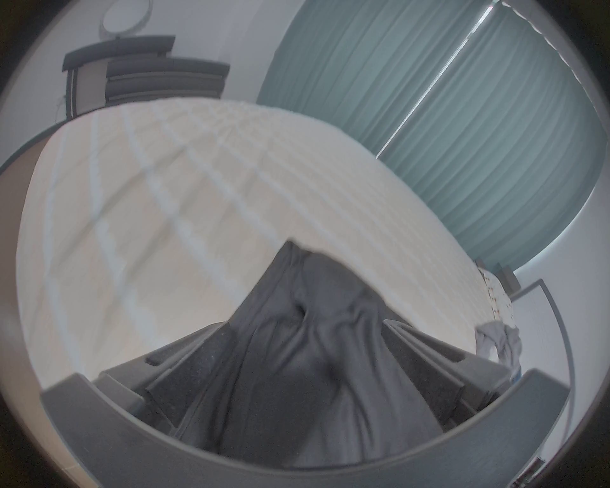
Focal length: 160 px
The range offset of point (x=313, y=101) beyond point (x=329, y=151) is 78.1 centimeters.
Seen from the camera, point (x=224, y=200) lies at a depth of 18.8 centimeters.
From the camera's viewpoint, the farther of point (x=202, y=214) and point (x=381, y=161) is point (x=381, y=161).
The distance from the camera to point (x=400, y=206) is 52.6 centimeters.
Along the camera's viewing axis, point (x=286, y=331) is 13.0 centimeters out.
